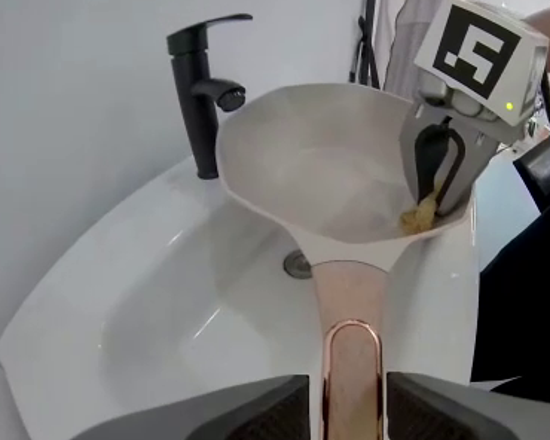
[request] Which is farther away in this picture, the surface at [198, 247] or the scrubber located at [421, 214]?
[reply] surface at [198, 247]
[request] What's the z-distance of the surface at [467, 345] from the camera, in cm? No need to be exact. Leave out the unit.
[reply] 10
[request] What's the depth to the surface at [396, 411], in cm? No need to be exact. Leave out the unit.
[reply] 6
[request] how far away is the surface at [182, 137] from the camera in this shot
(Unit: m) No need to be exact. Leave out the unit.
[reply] 0.35
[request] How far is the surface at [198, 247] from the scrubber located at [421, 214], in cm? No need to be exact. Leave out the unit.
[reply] 25
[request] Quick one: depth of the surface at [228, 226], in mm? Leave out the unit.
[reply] 299
